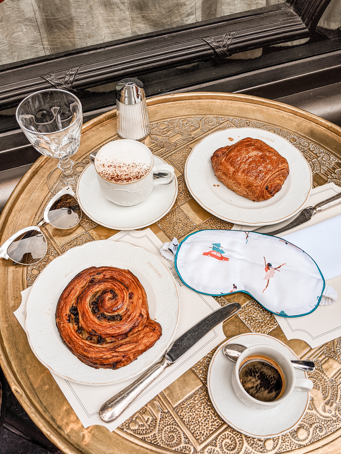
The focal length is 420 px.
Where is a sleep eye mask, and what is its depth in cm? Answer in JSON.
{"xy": [251, 269], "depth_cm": 56.6}
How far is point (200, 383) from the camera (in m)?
0.507
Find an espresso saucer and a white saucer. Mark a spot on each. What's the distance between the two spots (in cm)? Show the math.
Espresso saucer: at (246, 413), depth ≈ 46.8 cm
White saucer: at (62, 278), depth ≈ 54.5 cm
Offset across the image ≈ 26.5 cm
Depth offset = 54.5 - 46.8 = 7.7 cm
Total distance = √(offset across the image² + depth offset²) = √(26.5² + 7.7²) = 27.6 cm
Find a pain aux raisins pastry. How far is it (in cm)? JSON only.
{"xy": [105, 317], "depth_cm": 50.5}
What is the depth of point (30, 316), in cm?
51.3
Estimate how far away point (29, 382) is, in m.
0.512
